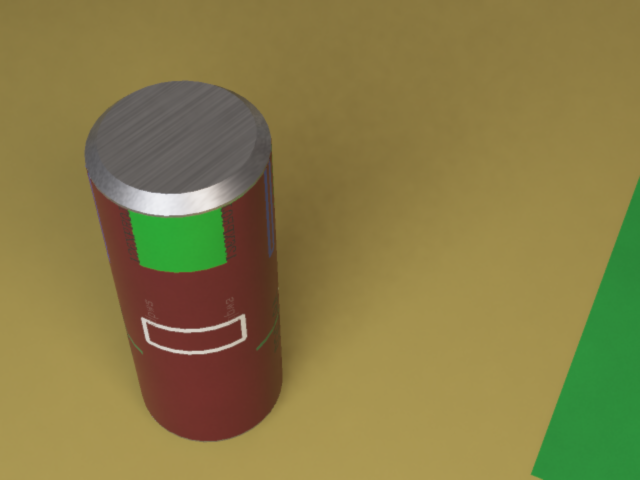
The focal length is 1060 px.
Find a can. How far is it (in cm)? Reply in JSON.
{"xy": [192, 252], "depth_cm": 29.7}
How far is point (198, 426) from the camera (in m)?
0.372
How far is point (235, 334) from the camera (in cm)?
33.4
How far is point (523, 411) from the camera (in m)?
0.394
